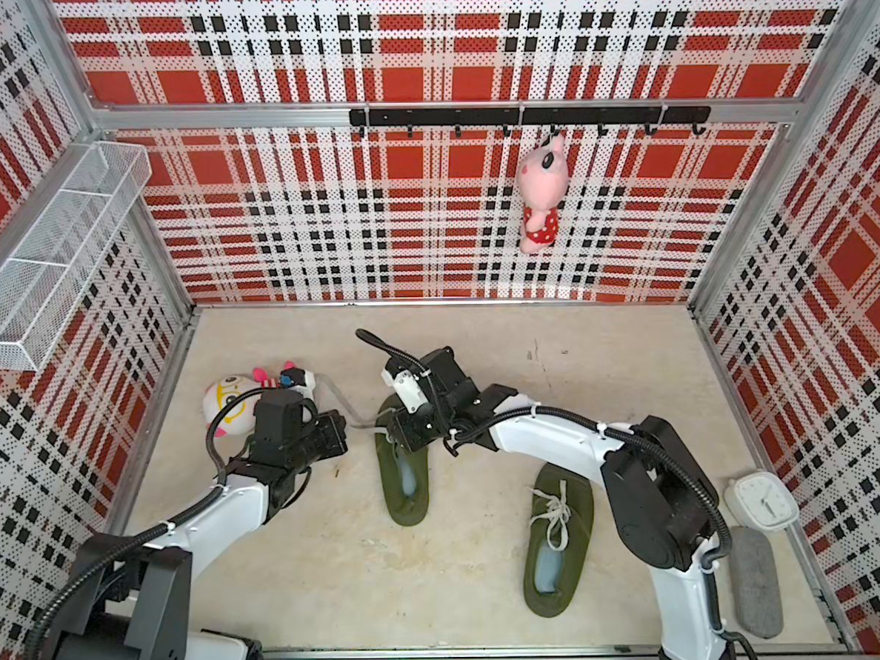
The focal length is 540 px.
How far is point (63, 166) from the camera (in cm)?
84.7
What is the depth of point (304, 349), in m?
1.166
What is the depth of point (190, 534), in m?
0.502
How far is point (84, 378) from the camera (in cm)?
92.1
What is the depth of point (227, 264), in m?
1.197
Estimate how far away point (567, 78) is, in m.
0.891
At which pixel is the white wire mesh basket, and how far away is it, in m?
(10, 327), 0.693 m
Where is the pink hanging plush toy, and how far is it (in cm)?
(542, 165), 91.9 cm
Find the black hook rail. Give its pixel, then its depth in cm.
(650, 118), 90.8 cm
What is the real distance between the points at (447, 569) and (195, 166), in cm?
83.8
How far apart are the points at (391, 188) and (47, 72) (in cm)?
57.6
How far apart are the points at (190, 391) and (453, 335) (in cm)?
55.6
